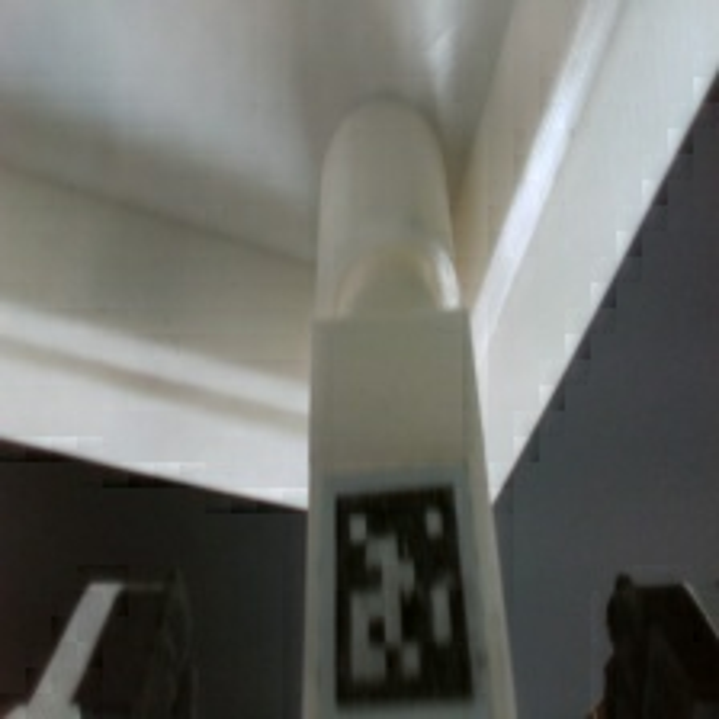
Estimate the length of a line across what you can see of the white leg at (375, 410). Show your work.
Physical size ≈ 3.1 cm
Endpoints: (312, 410), (479, 410)
Size in the image = 479 − 312 = 167 px
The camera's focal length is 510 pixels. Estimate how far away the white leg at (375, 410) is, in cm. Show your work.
Depth = focal length × physical size ÷ size in the image = 510 × 3.1 ÷ 167 = 9.5 cm
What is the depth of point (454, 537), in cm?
8.6
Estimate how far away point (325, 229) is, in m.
0.12
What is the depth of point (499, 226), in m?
0.11
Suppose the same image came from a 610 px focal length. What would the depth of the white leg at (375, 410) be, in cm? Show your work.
Depth = focal length × physical size ÷ size in the image = 610 × 3.1 ÷ 167 = 11.3 cm
